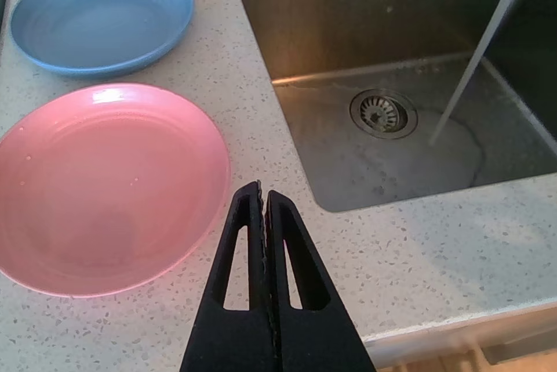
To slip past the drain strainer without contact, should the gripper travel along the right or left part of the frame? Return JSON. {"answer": "left"}
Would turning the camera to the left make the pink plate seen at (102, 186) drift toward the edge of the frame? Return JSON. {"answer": "no"}
